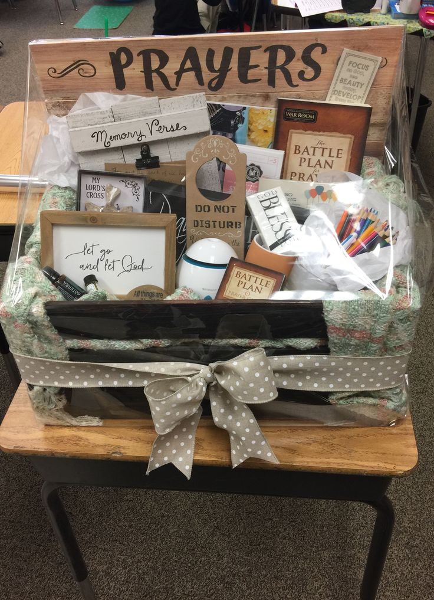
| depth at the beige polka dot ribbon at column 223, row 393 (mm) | 955 |
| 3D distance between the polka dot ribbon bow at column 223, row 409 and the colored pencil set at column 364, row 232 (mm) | 327 |
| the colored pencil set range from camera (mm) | 1029 |
